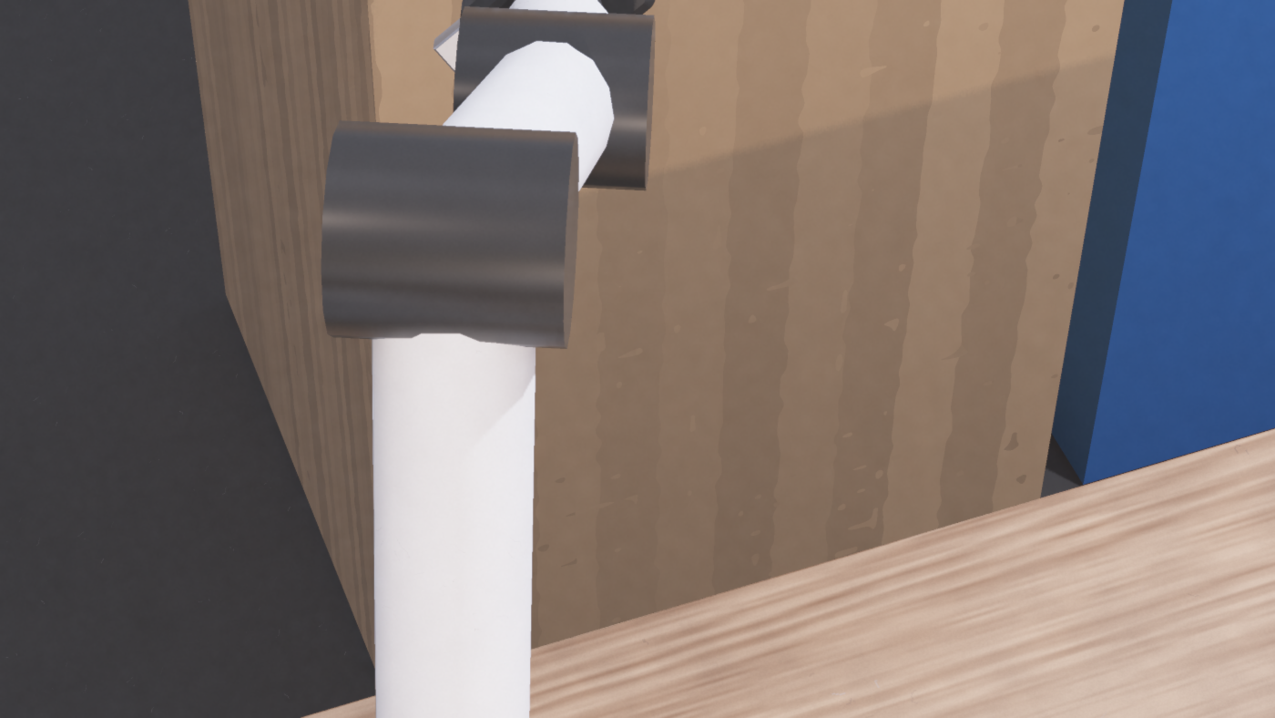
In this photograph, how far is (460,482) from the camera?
1025 millimetres

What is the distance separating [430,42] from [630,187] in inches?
22.62

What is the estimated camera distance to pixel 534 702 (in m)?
1.32

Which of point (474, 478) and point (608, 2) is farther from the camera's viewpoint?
point (608, 2)

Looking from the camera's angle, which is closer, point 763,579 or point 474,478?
point 474,478

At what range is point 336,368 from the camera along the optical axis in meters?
2.23

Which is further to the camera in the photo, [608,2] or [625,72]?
[608,2]

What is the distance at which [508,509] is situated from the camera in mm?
1040

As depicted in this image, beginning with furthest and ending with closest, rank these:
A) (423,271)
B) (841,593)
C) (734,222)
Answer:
1. (734,222)
2. (841,593)
3. (423,271)

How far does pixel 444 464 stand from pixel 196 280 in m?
1.74

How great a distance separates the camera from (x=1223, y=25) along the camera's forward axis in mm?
2217

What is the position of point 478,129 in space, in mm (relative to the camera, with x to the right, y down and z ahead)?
(-52, -75, 1005)

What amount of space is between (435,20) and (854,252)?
413 millimetres

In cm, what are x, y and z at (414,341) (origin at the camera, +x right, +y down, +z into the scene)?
(-7.3, -0.6, 100.4)

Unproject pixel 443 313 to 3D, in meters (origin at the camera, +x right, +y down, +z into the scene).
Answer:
(-0.062, -0.014, 0.989)

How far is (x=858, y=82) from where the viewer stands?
1.97 metres

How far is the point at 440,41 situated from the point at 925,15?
1.941 ft

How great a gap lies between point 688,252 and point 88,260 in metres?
0.89

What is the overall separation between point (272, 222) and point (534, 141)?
136.3 cm

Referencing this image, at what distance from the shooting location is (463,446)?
1019 mm

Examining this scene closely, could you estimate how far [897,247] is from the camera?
6.894 feet

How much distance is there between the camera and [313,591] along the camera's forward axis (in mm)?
2492

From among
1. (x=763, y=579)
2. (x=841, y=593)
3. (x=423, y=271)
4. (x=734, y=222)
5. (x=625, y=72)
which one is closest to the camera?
(x=423, y=271)
